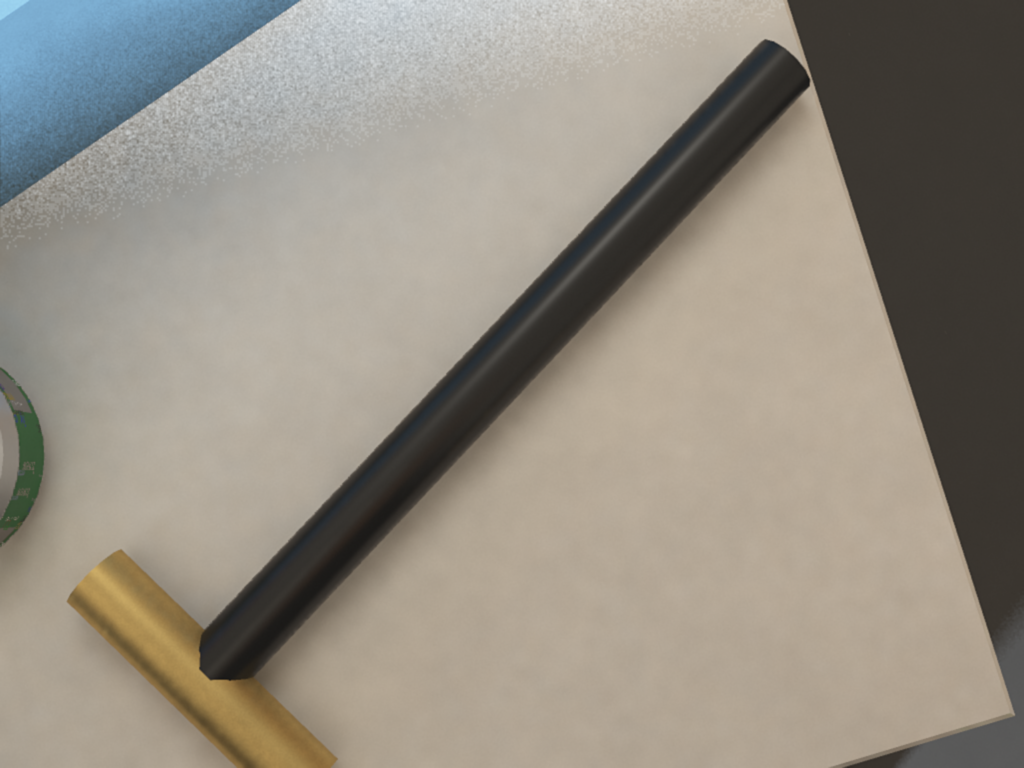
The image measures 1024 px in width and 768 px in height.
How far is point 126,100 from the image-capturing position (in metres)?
0.51

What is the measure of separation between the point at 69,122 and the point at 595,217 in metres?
0.19

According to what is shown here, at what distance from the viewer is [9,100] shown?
1.500 feet

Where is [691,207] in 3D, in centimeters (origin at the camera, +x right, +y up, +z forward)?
(6.6, 6.5, 50.8)

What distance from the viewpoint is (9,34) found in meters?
0.42

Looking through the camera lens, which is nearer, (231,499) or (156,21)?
(156,21)

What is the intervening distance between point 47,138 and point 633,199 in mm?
214

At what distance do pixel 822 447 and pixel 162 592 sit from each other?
0.25 meters

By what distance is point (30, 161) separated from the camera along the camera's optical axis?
508mm

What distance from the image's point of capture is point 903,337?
114.6cm

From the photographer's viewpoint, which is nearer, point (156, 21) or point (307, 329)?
point (156, 21)

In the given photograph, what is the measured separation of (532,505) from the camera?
51.7 centimetres

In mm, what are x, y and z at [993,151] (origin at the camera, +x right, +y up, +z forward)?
(404, 195, 1157)

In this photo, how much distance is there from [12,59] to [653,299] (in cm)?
23.9

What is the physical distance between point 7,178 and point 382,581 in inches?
8.01

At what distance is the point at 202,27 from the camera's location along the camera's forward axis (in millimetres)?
500

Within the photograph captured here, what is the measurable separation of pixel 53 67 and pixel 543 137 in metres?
0.18

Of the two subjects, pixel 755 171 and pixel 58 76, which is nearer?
pixel 58 76

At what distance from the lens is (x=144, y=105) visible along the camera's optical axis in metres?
0.53

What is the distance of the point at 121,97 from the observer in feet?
1.67

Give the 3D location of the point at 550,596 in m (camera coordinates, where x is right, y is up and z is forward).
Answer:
(0.014, -0.079, 0.515)
